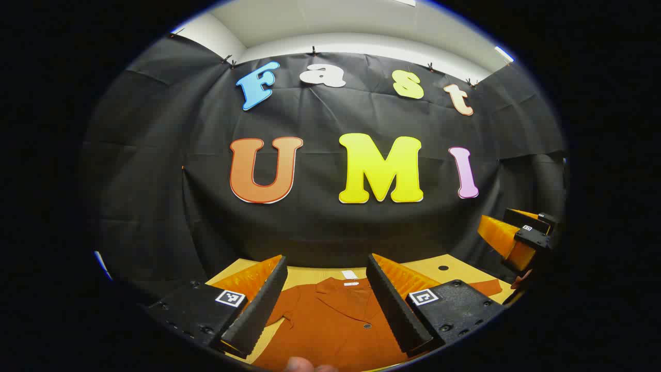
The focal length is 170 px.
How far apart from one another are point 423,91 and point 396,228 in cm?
84.6

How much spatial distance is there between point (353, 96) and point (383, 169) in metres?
0.41

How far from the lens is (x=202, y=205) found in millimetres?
602

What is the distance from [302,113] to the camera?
0.64 m

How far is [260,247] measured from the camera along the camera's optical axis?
2.069ft

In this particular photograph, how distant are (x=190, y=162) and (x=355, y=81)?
92.3 centimetres

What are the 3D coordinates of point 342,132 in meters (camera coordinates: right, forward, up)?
(0.052, 0.622, 0.265)

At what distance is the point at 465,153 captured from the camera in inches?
24.43

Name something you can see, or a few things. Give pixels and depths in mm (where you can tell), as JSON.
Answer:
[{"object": "rust-orange shirt", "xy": [335, 325]}, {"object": "black cloth wall", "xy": [330, 222], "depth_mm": 600}, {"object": "wooden table", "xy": [459, 266]}]

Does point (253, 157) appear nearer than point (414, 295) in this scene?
No

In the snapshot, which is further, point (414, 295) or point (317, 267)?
point (317, 267)

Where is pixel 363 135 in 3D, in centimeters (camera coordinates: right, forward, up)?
(13.6, 61.6, 25.0)

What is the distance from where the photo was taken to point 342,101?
63.4 cm

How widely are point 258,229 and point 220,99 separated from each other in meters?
0.78

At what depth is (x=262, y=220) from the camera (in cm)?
60.0

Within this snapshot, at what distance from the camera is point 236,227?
61.2 cm

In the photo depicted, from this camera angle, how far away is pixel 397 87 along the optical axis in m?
0.65

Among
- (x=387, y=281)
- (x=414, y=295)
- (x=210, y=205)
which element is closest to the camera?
(x=414, y=295)
